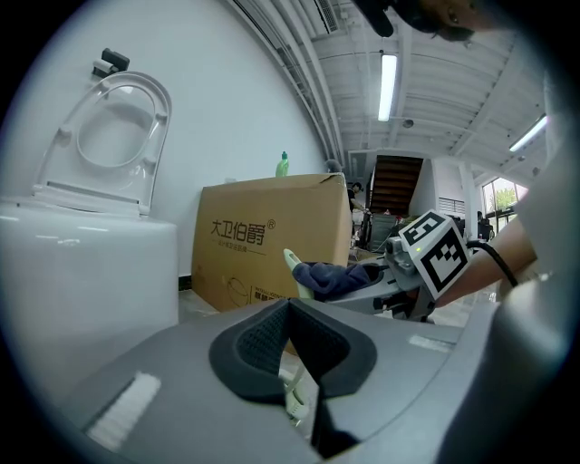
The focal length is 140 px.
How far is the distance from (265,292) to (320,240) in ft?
0.876

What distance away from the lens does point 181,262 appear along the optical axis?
0.659 meters

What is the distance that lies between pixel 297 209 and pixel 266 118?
128.8 centimetres

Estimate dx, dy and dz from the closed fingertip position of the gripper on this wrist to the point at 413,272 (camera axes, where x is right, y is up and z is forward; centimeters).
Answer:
(12.8, 0.7, 1.0)

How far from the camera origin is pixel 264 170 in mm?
1229

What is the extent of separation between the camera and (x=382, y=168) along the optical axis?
2.932 m

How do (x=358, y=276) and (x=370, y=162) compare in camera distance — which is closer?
(x=358, y=276)

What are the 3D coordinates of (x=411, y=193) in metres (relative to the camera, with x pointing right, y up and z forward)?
(3.340, 1.051, 3.021)

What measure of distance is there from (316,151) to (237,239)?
8.761ft

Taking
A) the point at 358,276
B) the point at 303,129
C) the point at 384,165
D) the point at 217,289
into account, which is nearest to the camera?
the point at 358,276

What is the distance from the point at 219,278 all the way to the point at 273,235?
35.6cm

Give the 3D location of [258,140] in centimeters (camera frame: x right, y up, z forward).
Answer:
(-29.8, 82.0, 109.5)

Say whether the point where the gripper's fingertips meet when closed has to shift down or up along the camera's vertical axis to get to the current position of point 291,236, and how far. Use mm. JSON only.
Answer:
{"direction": "up", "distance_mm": 35}

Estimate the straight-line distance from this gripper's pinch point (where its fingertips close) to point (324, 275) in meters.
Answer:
0.067

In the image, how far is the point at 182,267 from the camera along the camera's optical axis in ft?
2.179

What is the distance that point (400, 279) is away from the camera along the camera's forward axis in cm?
12.8

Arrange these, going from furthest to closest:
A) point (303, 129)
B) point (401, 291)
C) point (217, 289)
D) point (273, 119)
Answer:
point (303, 129) → point (273, 119) → point (217, 289) → point (401, 291)

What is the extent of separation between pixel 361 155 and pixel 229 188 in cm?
331.4

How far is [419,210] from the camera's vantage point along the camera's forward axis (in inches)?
108.02

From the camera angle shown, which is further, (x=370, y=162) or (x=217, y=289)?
(x=370, y=162)

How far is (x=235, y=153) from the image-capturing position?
0.900 m

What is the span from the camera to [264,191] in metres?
0.498

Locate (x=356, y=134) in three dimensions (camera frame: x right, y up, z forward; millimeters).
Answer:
(1379, 2057, 2398)

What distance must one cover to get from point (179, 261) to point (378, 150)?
12.083ft

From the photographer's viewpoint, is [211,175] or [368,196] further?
[368,196]

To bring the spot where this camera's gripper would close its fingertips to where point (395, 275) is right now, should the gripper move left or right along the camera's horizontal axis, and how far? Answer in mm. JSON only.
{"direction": "right", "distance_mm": 117}

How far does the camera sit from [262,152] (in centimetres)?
116.0
